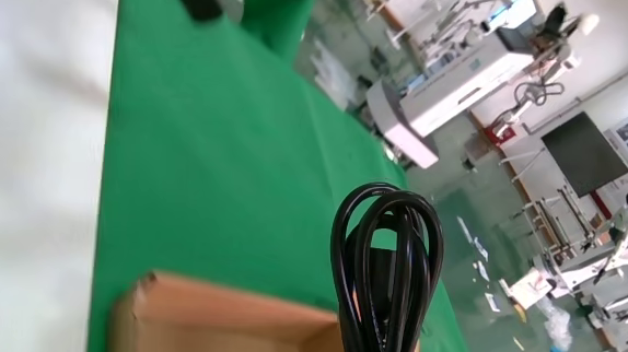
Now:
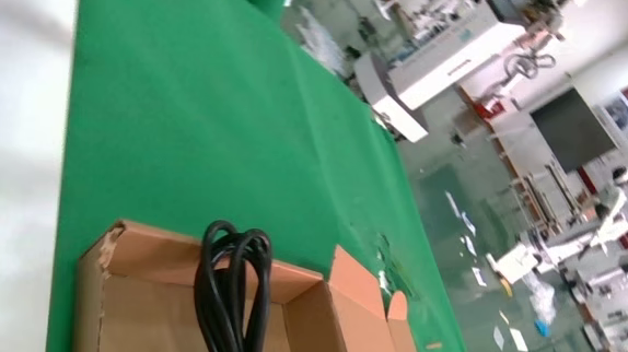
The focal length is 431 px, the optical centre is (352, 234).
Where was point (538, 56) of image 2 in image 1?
[547, 84]
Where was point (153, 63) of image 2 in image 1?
[179, 114]
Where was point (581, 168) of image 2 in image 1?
[594, 192]
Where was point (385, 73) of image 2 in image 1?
[397, 102]
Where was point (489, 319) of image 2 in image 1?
[503, 346]
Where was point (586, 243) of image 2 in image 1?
[602, 267]
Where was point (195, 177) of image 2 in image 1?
[217, 222]
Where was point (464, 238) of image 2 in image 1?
[477, 264]
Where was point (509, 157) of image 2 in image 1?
[521, 182]
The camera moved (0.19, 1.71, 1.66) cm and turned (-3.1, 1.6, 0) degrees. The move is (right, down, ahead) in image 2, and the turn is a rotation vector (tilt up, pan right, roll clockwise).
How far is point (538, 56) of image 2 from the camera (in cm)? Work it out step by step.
In image 1: (547, 84)
Lens distortion: small
With the camera's turn undone = (547, 84) rotated by (3.1, -1.6, 0) degrees = (536, 59)
Disparity in y = 59 - 56 = 3 px, too small to triangulate
Depth ≈ 286.7 cm
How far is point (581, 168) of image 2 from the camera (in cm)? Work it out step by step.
In image 1: (594, 192)
Lens distortion: small
With the camera's turn undone = (594, 192) rotated by (3.1, -1.6, 0) degrees = (580, 169)
Disparity in x = 580 - 581 = -1 px, too small to triangulate
Depth ≈ 568.9 cm
